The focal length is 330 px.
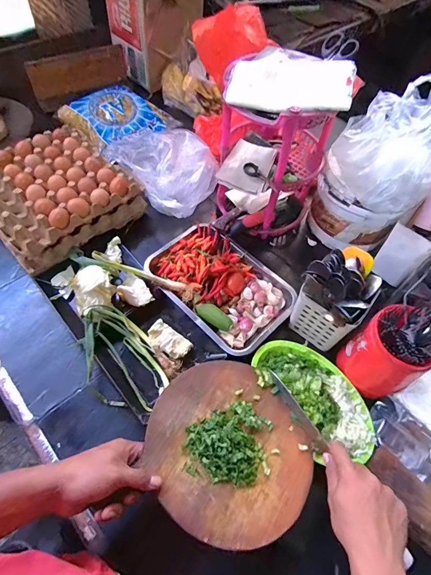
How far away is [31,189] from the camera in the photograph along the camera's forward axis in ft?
2.37

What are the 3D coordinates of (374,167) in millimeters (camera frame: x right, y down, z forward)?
(283, -213, 585)

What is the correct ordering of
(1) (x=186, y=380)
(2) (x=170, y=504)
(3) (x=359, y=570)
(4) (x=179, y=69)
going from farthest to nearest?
(4) (x=179, y=69)
(1) (x=186, y=380)
(2) (x=170, y=504)
(3) (x=359, y=570)

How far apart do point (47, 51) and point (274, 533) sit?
1.39m

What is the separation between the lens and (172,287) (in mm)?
664

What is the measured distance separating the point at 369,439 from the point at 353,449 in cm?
3.3

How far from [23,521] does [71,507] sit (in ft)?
0.17

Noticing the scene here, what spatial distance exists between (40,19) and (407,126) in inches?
60.67

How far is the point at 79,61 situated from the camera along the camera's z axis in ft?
3.44

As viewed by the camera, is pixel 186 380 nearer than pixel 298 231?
Yes

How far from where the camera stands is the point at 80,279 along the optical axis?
663 mm

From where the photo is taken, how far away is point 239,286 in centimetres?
71.2

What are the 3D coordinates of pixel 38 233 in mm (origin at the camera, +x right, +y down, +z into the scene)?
(-372, -113, 690)

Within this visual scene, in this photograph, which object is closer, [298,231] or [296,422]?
[296,422]

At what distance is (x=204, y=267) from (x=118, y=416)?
328mm

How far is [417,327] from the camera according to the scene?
0.53 meters

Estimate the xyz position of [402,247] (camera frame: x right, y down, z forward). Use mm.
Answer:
(378, -80, 664)

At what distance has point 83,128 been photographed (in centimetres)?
89.7

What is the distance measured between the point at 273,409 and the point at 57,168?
708 mm

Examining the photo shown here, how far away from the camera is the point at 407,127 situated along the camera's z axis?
1.865 feet

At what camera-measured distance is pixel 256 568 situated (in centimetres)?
48.7

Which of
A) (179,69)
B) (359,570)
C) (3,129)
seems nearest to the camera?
(359,570)
